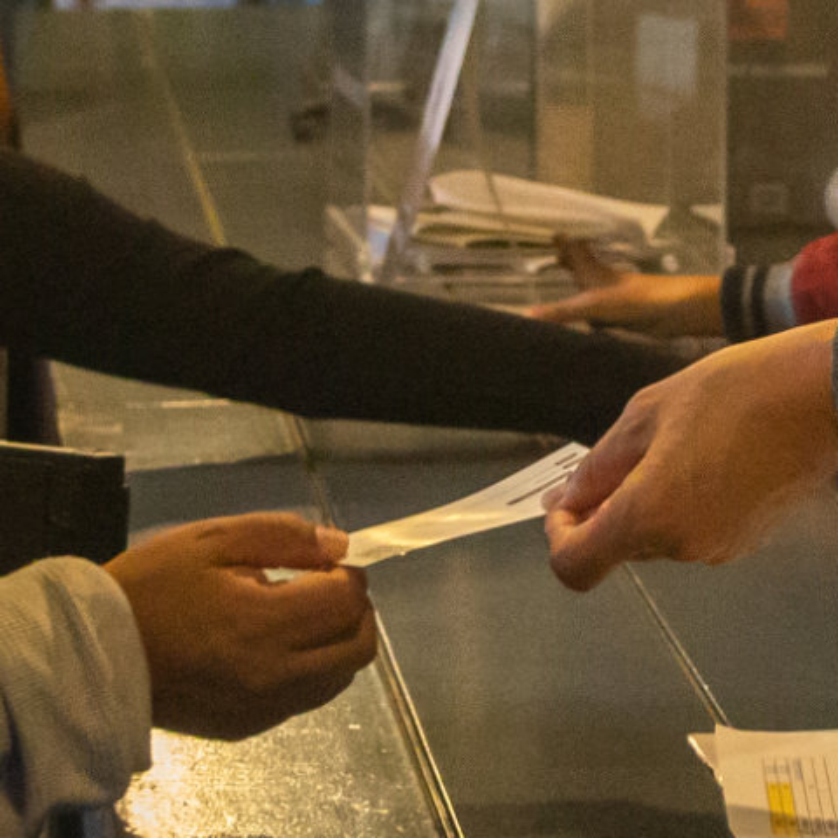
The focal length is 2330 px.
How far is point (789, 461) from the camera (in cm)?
80.2
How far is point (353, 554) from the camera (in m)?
0.895
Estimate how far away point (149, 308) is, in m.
1.232
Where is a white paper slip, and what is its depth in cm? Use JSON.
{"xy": [461, 512], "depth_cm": 92.4}
